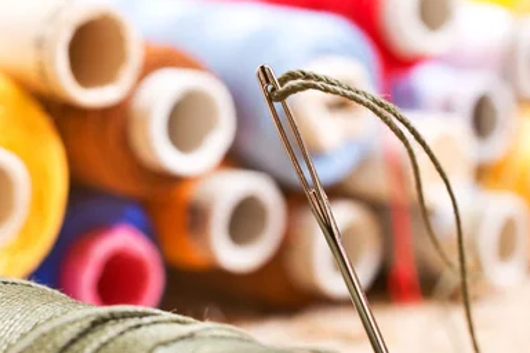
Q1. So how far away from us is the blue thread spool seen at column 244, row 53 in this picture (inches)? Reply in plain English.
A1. The camera is separated from the blue thread spool seen at column 244, row 53 by 10 inches.

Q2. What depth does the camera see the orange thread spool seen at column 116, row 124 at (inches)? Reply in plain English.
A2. The z-distance from the camera to the orange thread spool seen at column 116, row 124 is 9 inches.

